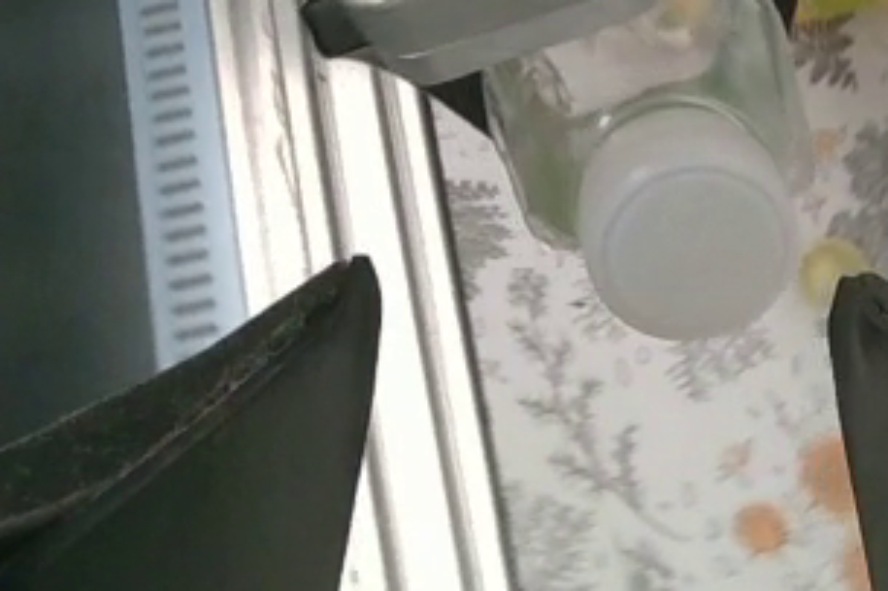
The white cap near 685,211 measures 31 mm across.
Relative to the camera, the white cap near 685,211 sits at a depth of 163 mm.
